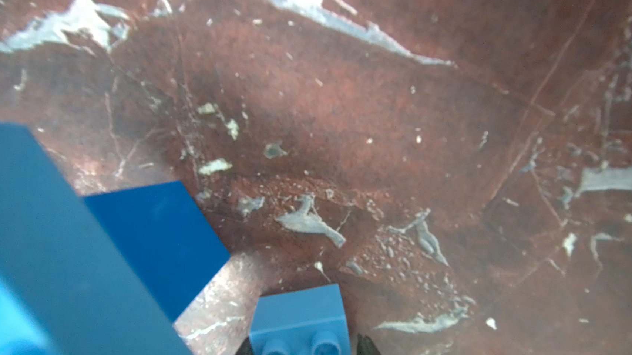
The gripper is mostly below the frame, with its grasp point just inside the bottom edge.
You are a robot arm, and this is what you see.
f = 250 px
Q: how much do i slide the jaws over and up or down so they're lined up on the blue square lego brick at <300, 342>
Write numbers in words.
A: left: zero centimetres; up: two centimetres
